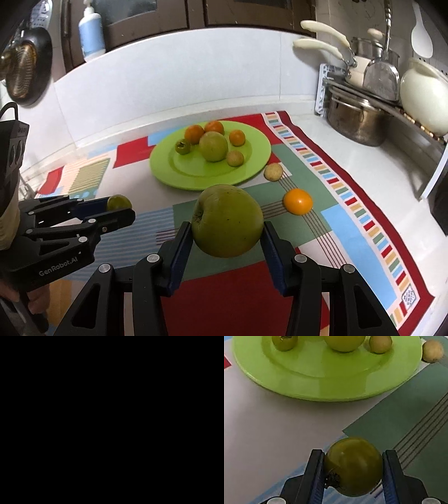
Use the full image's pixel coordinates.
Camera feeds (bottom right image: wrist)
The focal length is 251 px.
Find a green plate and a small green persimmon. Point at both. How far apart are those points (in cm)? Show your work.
Green plate: pixel (393, 377), depth ≈ 23.9 cm
Small green persimmon: pixel (354, 466), depth ≈ 10.4 cm
Offset in the image plane ≈ 6.0 cm
Depth offset = 23.9 - 10.4 = 13.5 cm
Straight-line distance = √(offset in the image plane² + depth offset²) = √(6.0² + 13.5²) = 14.8 cm
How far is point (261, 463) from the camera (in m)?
0.180
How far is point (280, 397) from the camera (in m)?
0.230
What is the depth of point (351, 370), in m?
0.261
